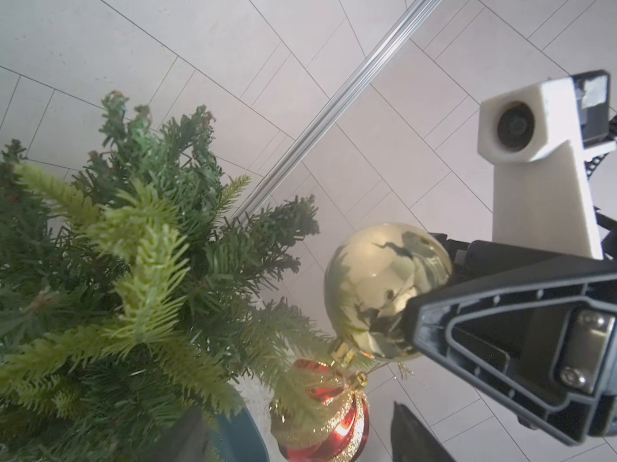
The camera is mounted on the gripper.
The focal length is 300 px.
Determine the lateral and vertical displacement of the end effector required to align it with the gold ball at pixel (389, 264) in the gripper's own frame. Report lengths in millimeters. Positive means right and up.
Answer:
37, 23
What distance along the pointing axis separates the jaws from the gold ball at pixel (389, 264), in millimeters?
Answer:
47
